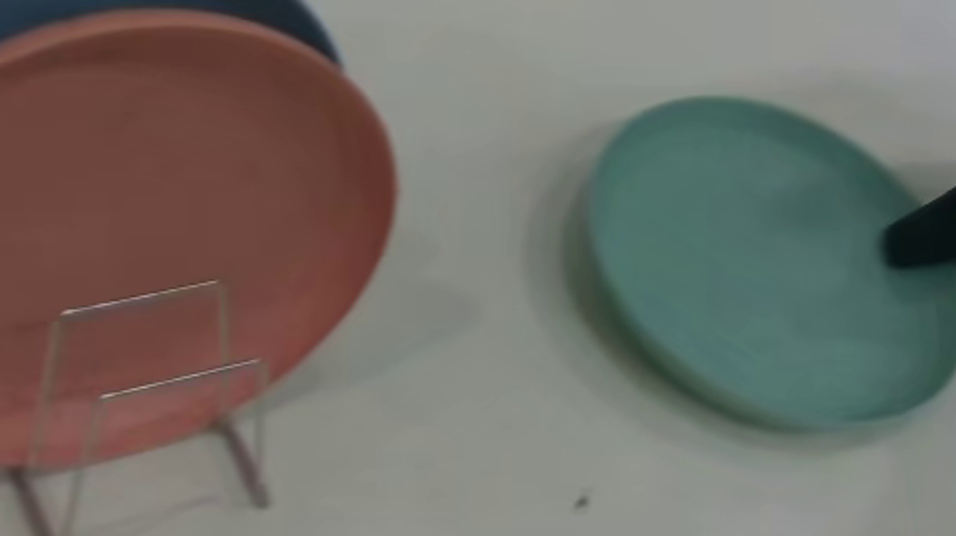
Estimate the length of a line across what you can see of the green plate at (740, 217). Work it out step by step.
Real span ≈ 19.9 cm
Edge pixels: (606, 151), (943, 386)
Span in the image = sqrt((943 - 606)^2 + (386 - 151)^2) = 411 px
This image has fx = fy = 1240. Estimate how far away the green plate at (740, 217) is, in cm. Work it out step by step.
Distance = focal length * real span / span in the image = 1240 * 19.9 / 411 = 60.0 cm
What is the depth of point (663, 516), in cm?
53.4
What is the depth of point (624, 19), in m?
0.720
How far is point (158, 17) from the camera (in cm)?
34.5
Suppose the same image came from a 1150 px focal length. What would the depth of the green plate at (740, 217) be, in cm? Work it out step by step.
Distance = focal length * real span / span in the image = 1150 * 19.9 / 411 = 55.7 cm
